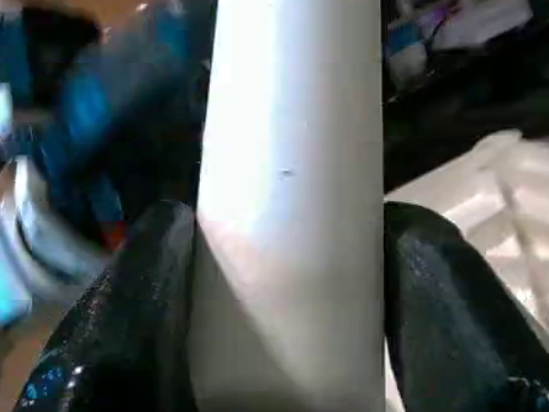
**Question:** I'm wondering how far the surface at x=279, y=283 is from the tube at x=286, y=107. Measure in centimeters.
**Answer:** Approximately 3.4 cm.

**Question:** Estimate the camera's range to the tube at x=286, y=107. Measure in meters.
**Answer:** It's 0.095 m away.

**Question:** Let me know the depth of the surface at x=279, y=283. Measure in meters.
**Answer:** Looks like 0.086 m.

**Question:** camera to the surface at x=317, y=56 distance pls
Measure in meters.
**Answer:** Around 0.098 m.

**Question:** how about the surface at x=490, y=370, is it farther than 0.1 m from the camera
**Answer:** no

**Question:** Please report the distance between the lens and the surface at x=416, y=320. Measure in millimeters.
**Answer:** Around 82 mm.

